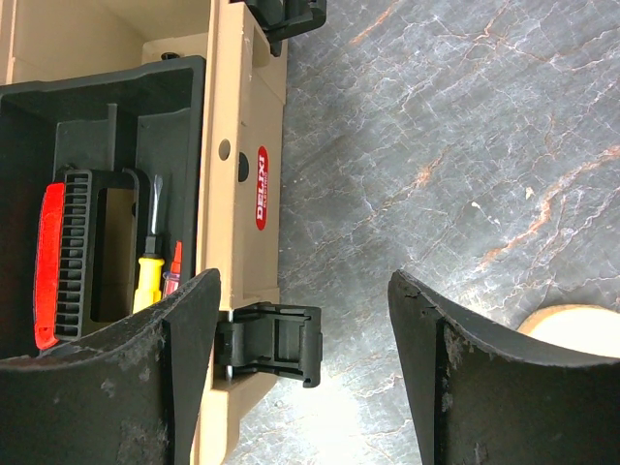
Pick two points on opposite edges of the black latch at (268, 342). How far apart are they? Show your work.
Actual size: about 4.8 cm
Edges: (266, 372), (272, 304)
Size in the image = sqrt((272 - 266)^2 + (372 - 304)^2) = 68 px
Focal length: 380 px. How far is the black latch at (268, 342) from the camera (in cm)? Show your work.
Depth = focal length * actual size / size in the image = 380 * 4.8 / 68 = 26.8 cm
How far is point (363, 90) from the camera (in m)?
0.405
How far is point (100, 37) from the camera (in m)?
0.413
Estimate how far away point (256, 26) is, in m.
0.278
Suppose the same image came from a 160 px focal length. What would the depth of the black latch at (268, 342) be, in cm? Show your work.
Depth = focal length * actual size / size in the image = 160 * 4.8 / 68 = 11.3 cm
